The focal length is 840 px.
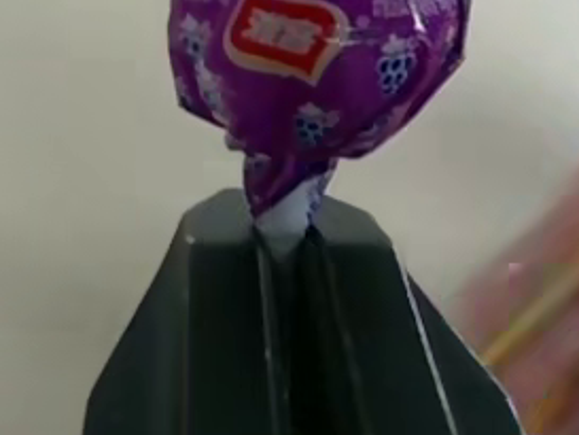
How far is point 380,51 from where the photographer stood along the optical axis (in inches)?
2.94

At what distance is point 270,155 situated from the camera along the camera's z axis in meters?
0.078

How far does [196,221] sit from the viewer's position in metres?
0.082

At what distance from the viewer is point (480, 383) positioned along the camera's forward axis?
7.0cm

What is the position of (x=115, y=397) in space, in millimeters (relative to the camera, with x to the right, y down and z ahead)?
(-14, 14, 65)

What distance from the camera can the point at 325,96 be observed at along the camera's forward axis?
0.075m

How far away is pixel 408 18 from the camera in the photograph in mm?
75

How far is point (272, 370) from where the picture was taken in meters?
0.066

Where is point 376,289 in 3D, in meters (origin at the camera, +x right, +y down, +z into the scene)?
(0.008, 0.006, 0.076)

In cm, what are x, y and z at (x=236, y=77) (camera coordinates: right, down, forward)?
(-0.5, -1.3, 7.6)

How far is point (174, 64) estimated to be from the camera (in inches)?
3.21

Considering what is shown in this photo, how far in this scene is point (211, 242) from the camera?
3.12 inches
